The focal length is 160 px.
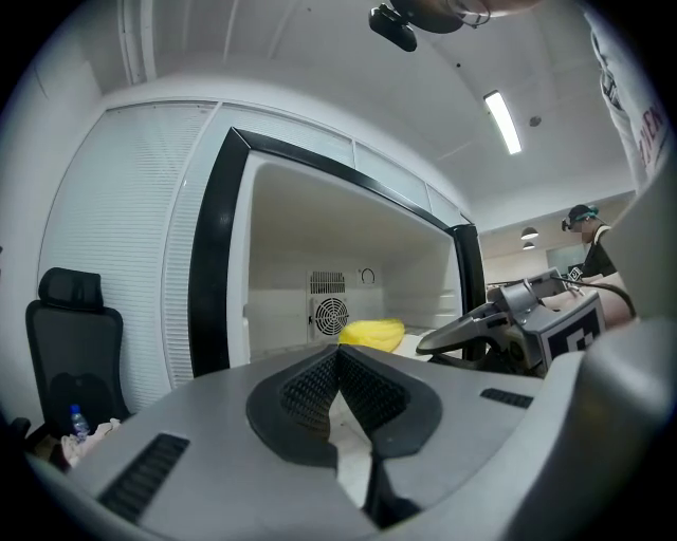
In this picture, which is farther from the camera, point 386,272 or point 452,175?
point 452,175

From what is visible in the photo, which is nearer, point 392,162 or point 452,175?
point 392,162

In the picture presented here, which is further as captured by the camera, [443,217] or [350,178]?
[443,217]

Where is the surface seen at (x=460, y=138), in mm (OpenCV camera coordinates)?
(2067, -2200, 1847)

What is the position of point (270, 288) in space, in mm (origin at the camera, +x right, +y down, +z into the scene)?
(-121, 37, 269)

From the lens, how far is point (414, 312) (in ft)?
1.115

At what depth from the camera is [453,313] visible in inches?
10.57

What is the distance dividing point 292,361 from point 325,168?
14.4 cm

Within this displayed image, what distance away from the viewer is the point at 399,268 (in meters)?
0.381

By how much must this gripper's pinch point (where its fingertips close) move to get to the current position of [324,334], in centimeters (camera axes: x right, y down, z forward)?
(-3.7, 8.0, 19.7)

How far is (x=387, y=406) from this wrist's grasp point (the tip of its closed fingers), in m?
0.053

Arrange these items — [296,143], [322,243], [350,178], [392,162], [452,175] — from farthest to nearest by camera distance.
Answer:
[452,175], [392,162], [296,143], [322,243], [350,178]

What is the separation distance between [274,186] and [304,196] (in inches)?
1.11

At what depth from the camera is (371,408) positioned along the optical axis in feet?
0.234

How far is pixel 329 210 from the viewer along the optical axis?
162 mm

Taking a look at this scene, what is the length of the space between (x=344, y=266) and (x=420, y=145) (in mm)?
2743

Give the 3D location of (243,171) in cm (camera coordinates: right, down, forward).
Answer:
(-6.1, -6.3, 8.5)

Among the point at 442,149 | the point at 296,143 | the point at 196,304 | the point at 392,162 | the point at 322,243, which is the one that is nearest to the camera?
the point at 196,304

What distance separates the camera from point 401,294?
372 millimetres

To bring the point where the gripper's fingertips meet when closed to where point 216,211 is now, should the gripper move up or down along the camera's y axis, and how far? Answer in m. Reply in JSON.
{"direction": "up", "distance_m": 0.085}

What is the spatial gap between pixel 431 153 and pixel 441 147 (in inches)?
13.51

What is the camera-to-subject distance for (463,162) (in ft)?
7.386

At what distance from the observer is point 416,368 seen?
70mm

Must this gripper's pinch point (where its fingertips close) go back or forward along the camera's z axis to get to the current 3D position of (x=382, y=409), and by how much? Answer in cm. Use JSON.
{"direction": "back", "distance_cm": 4.5}

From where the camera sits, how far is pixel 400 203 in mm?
179

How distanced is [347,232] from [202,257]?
0.182 meters

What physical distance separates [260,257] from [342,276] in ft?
0.586
